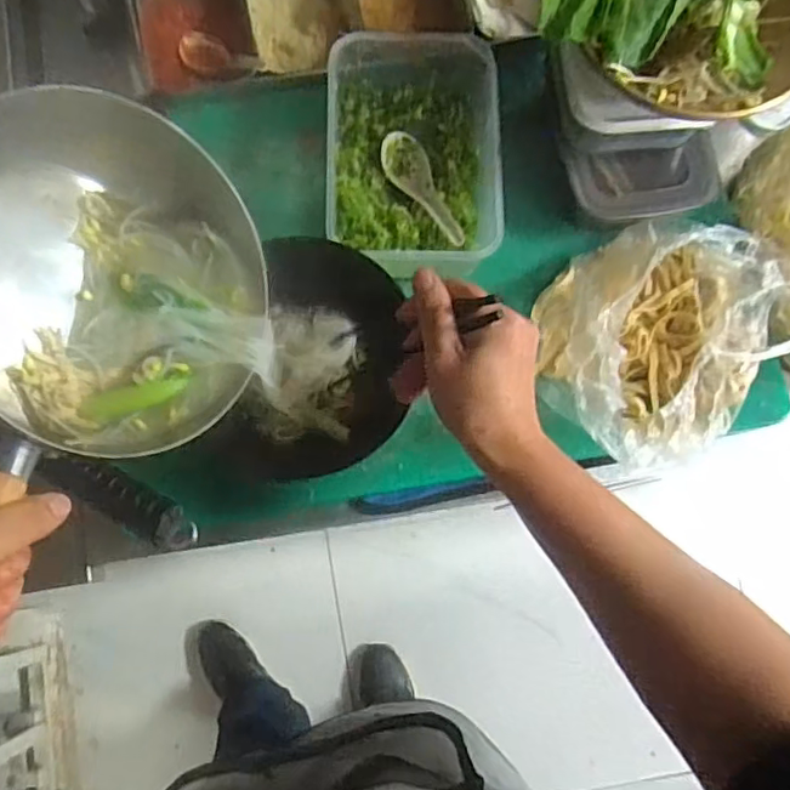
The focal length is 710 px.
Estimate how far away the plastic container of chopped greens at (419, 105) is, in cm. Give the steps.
Edge pixels: (403, 33), (403, 280)
Physical size ≈ 22.3 cm
Apparent size = 280 - 33 = 247 px
Distance from the camera = focal length × physical size / apparent size = 710 × 22.3 / 247 = 64.1 cm
